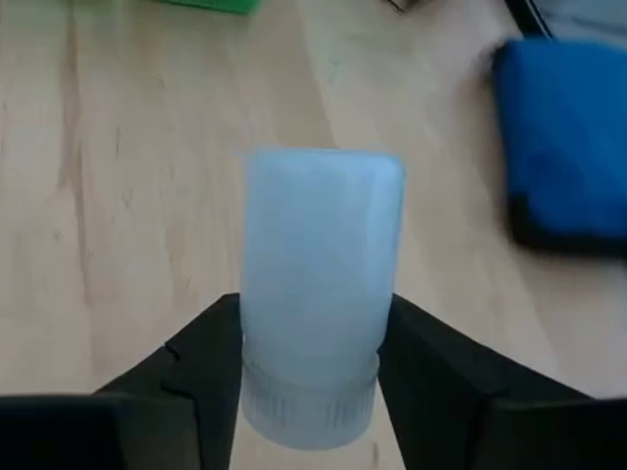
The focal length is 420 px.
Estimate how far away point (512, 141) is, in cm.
37.9
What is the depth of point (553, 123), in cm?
36.3
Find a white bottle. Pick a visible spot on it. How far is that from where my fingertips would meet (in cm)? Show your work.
Where the fingertips would meet: at (306, 308), depth ≈ 10.9 cm
White bottle: at (324, 193), depth ≈ 8.1 cm
Ahead = object depth - fingertip depth = 8.1 - 10.9 = -2.8 cm
Right of the fingertips ≈ 0.1 cm
Down from the fingertips ≈ -2.7 cm
Total distance = sqrt(ahead^2 + right^2 + down^2) = sqrt((-2.8)^2 + 0.1^2 + (-2.7)^2) = 3.9 cm
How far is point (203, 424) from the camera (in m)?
0.064
